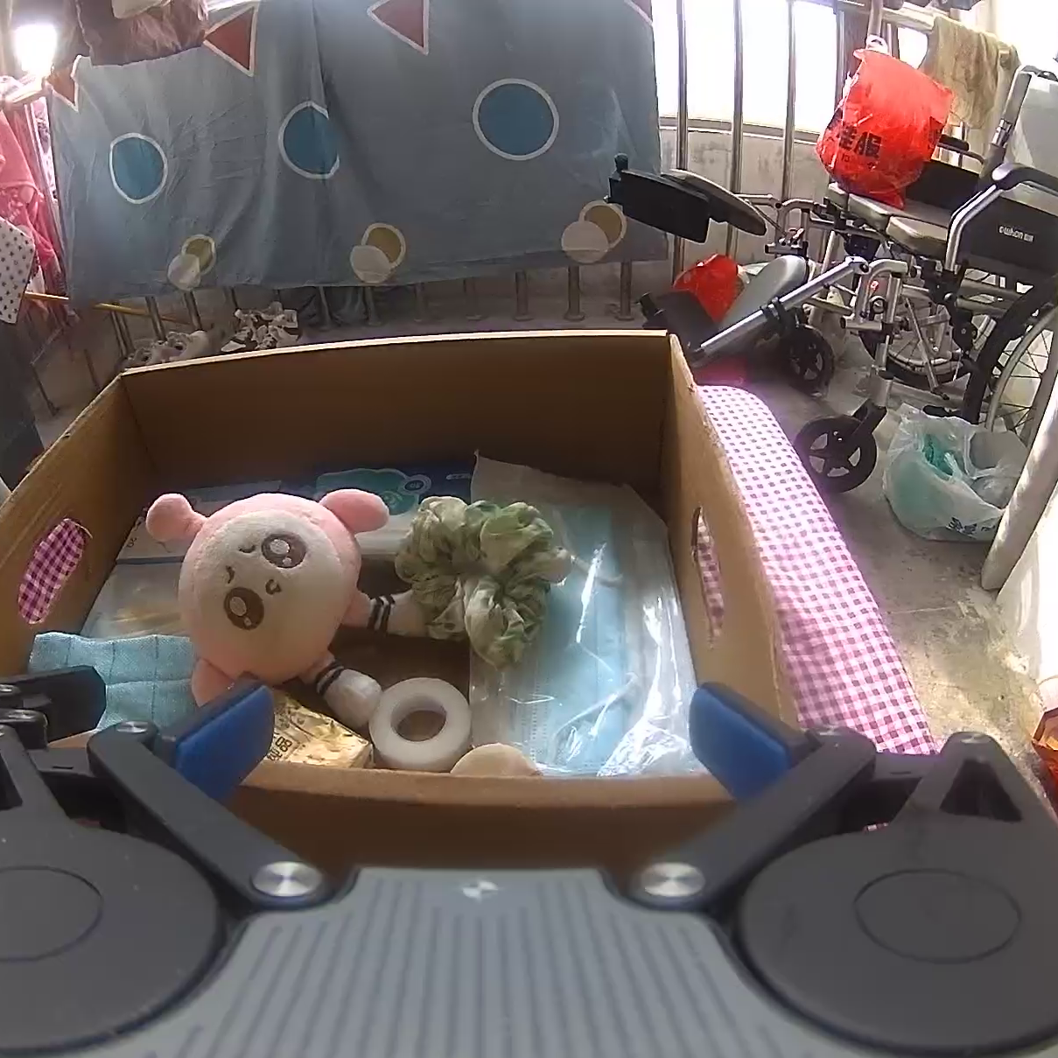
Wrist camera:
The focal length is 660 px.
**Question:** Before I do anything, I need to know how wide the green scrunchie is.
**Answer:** Around 7.8 cm.

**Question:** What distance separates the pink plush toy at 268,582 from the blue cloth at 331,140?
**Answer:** Around 162.9 cm.

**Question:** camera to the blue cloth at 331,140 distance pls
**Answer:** Around 148.9 cm.

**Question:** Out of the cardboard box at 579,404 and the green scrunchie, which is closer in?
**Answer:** The green scrunchie.

